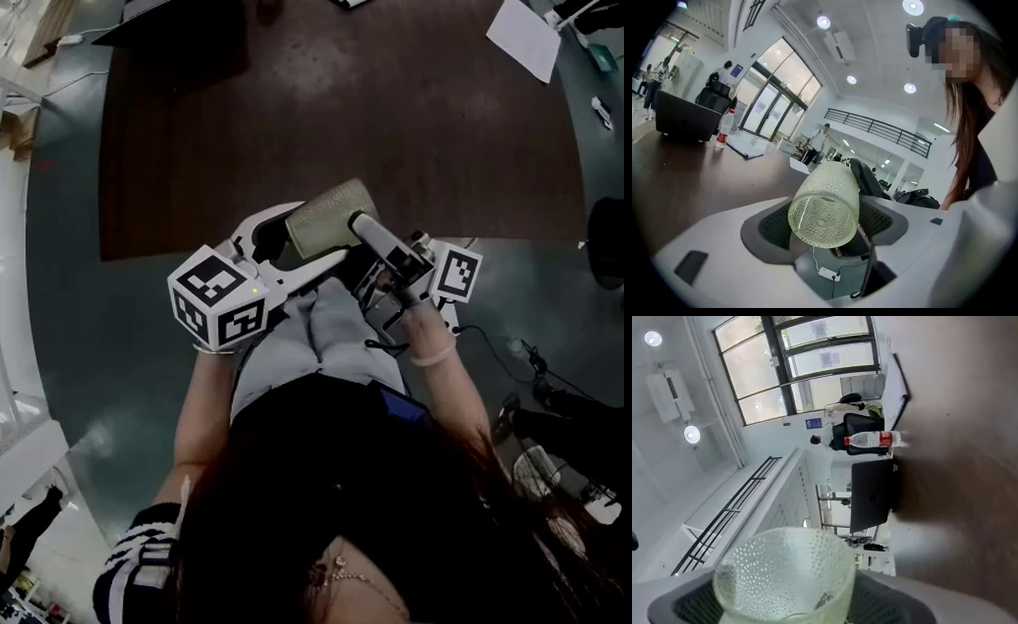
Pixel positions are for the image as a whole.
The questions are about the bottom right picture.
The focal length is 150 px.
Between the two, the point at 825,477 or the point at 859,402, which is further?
the point at 825,477

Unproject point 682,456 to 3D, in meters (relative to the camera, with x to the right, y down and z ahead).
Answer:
(-4.158, -0.597, 3.186)

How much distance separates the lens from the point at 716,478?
13.123ft

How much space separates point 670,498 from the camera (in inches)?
107.04

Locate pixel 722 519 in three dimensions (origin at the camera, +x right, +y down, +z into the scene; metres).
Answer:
(-2.224, 1.043, 2.580)

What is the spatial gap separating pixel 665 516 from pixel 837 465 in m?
5.187

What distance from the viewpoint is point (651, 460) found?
2228mm

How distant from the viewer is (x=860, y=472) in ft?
1.827

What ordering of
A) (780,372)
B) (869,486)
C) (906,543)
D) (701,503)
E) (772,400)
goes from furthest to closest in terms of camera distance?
(772,400) → (780,372) → (701,503) → (869,486) → (906,543)

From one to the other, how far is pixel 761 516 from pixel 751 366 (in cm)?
425.7

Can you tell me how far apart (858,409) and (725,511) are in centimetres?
366.6

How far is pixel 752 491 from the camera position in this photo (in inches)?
130.29

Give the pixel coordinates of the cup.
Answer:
(784, 600)

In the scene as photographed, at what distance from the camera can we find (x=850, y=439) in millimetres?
636

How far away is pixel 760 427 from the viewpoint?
171.43 inches

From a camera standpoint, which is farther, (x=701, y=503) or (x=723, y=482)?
(x=723, y=482)

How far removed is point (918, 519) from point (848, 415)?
1.478 m

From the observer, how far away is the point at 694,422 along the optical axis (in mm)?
3424
